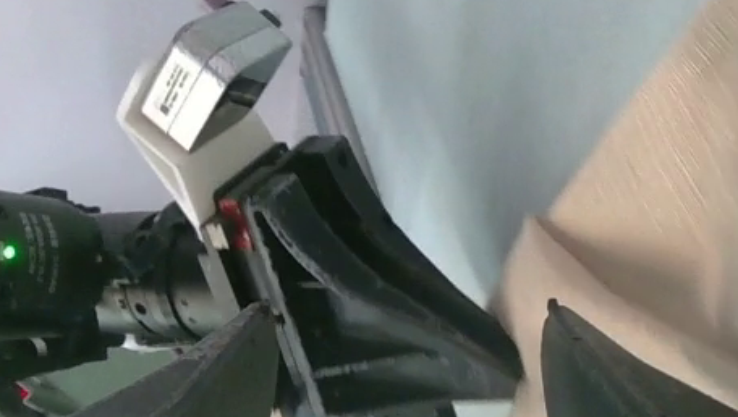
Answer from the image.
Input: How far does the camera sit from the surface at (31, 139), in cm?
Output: 74.4 centimeters
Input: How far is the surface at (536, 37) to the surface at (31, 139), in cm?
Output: 63.0 centimeters
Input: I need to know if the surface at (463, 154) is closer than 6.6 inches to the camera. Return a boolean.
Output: false
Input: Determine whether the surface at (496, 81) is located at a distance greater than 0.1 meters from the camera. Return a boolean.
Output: true
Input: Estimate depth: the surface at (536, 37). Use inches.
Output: 10.5 inches
